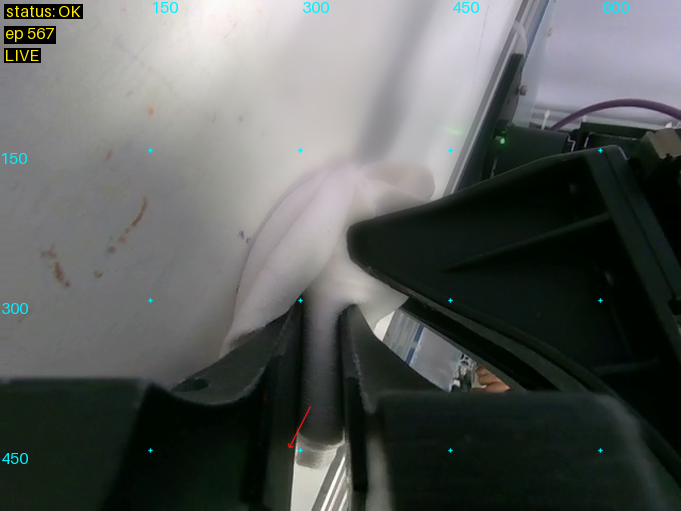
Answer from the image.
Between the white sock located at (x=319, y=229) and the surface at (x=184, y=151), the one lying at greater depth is the white sock located at (x=319, y=229).
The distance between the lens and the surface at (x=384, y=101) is 177 mm.
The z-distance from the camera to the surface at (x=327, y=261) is 136 mm.
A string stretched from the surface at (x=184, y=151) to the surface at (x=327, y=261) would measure 58 mm.
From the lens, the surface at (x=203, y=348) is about 119 mm away.
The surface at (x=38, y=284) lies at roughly 74 mm from the camera.
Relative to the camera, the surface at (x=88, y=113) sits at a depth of 73 mm.
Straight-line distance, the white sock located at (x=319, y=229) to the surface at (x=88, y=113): 72 mm.
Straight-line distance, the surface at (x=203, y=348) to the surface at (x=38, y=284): 52 mm.
